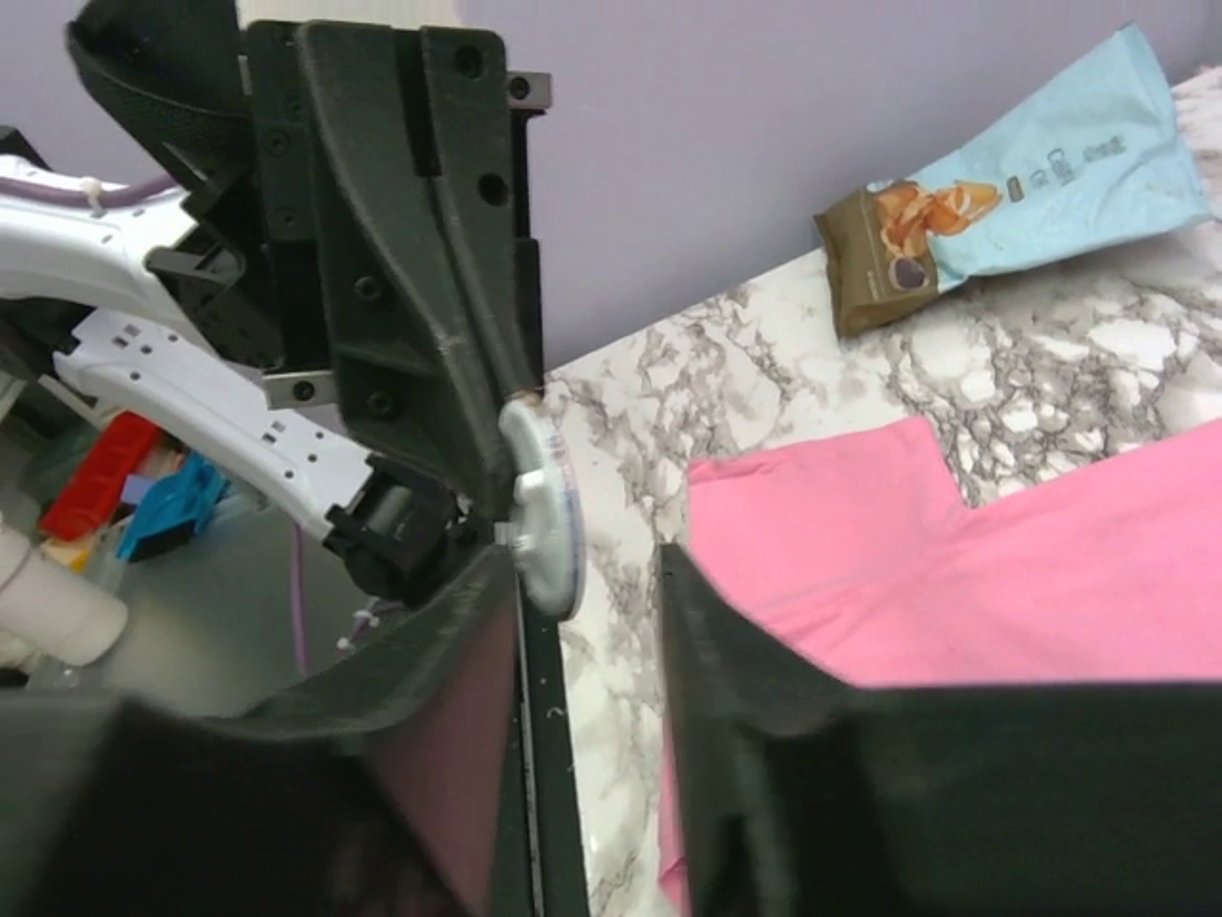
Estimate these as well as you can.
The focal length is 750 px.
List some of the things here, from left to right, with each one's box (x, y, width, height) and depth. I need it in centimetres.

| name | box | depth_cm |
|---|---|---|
| white cylindrical container | [0, 518, 128, 147] | 72.9 |
| pink cloth | [689, 418, 533, 268] | 49.4 |
| blue snack bag | [815, 25, 397, 313] | 55.1 |

